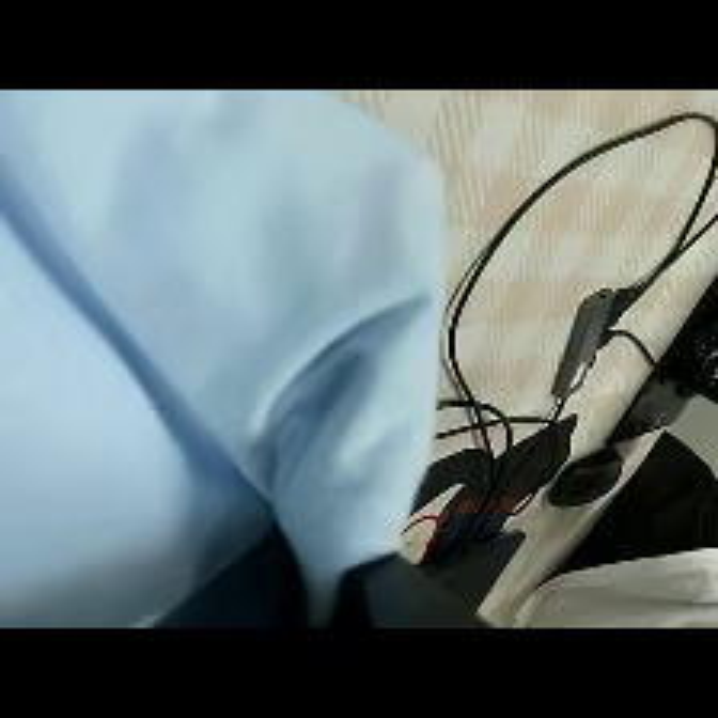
Q: What's the camera's distance to the surface at column 520, row 120, in cm? Just the number.
A: 41.8
Q: I'd like the distance from the camera to the surface at column 501, row 120. [cm] Just the number.
A: 40.6
